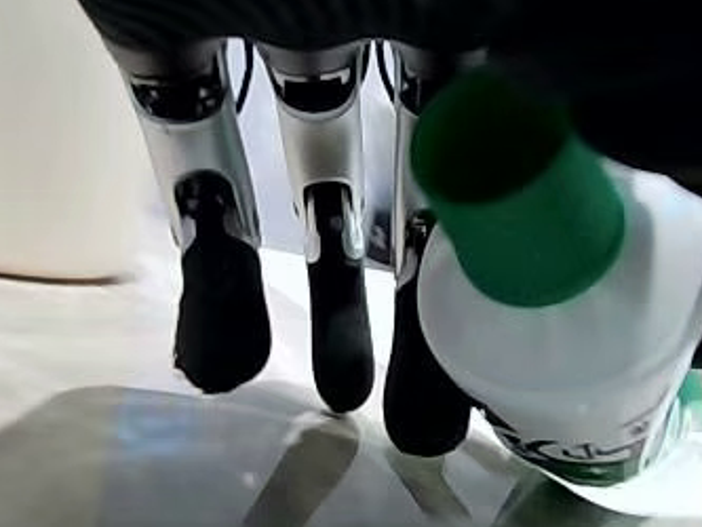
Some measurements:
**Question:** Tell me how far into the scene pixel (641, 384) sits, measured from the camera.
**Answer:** 10.6 centimetres.

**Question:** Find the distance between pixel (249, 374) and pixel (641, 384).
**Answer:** 8.0 centimetres.

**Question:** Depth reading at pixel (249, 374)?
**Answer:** 14.4 centimetres.

